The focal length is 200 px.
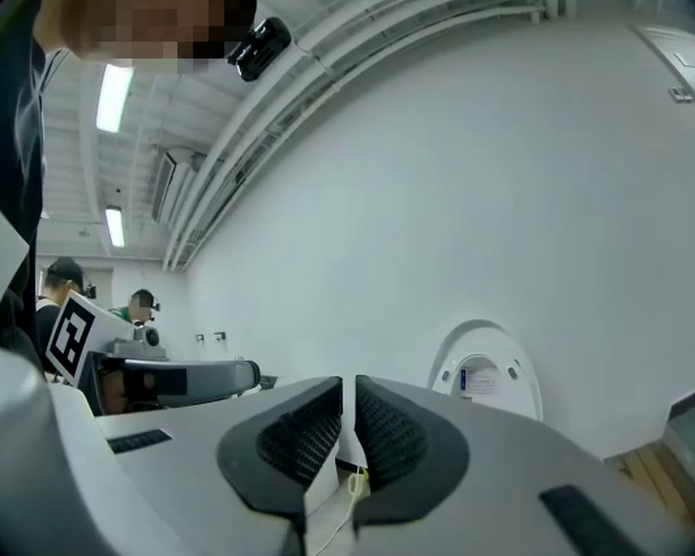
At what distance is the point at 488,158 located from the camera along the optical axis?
0.66 metres

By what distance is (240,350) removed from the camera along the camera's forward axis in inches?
73.85

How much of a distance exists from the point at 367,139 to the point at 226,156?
1.35 metres

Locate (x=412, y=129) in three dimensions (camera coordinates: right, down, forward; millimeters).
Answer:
(344, -784, 864)

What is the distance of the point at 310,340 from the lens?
1235 millimetres

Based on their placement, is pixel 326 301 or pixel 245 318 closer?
pixel 326 301

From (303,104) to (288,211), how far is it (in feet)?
2.83

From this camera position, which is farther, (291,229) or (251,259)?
(251,259)

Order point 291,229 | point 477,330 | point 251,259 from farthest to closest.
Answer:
point 251,259
point 291,229
point 477,330

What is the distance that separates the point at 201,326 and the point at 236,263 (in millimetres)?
1802

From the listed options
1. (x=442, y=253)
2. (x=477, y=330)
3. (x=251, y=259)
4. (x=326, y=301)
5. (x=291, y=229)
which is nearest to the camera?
(x=477, y=330)

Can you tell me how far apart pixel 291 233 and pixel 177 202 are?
1775 mm

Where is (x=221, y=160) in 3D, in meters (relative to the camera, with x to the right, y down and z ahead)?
(-1.191, -1.109, 1.501)

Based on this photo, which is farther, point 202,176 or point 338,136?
point 202,176

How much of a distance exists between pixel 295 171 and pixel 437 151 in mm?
1081

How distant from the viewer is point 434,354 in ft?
2.55

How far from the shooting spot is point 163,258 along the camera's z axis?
305.5cm

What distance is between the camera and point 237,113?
3.557 feet

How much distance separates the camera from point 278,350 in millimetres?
1454

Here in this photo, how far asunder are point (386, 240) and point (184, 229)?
122.06 inches

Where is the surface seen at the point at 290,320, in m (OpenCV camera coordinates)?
(-0.415, 0.312, 1.374)

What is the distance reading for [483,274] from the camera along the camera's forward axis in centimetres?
68.2

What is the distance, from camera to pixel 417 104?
839 millimetres
